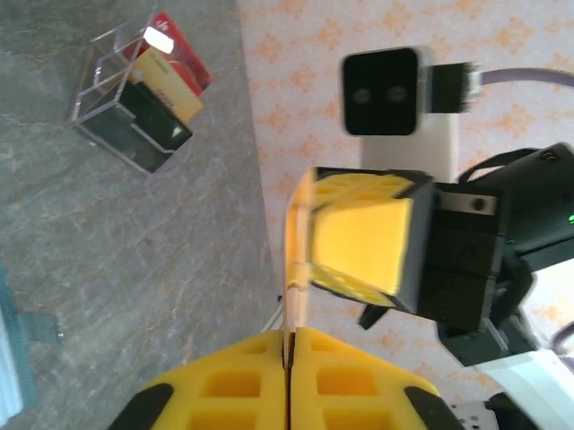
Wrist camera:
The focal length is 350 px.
Input: From where this photo was taken, how far away is the red card at pixel x=184, y=58?
Output: The red card at pixel x=184, y=58 sits about 35.0 centimetres away.
Input: Give the range difference of the surface at x=508, y=407 relative to the tan card at pixel x=170, y=85.
Output: Approximately 5.2 centimetres.
Input: Which is the more distant of the surface at x=554, y=409 and the surface at x=331, y=235?
Output: That would be the surface at x=554, y=409.
Input: How far into the scene is the surface at x=432, y=309, counting from the camera?
Output: Depth: 16.0 centimetres.
Input: Work out how far the surface at x=134, y=71 is from the camera's viewpoint.
Output: 30.7 centimetres or so.
Input: The surface at x=114, y=118 and the surface at x=409, y=131: which is further from the camera?
Output: It's the surface at x=114, y=118.
